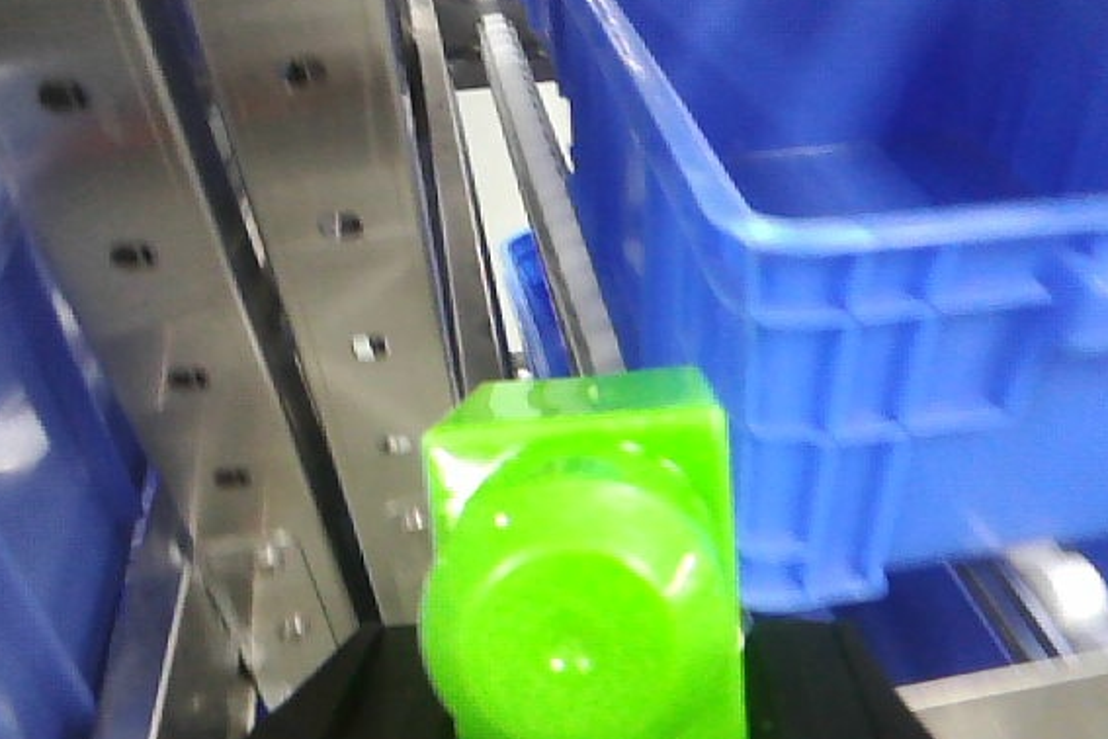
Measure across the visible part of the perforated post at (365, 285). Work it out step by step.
Real size: about 5.1 cm
Edge pixels: (284, 309), (432, 266)
Size in the image = sqrt((432 - 284)^2 + (309 - 266)^2) = 154 px
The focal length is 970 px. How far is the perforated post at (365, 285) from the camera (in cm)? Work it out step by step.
Distance = focal length * real size / size in the image = 970 * 5.1 / 154 = 32.1 cm
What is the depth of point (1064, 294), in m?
0.305
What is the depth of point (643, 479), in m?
0.092
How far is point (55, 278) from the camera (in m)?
0.295
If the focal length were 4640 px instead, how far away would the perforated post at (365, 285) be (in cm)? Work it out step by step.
Distance = focal length * real size / size in the image = 4640 * 5.1 / 154 = 153.7 cm
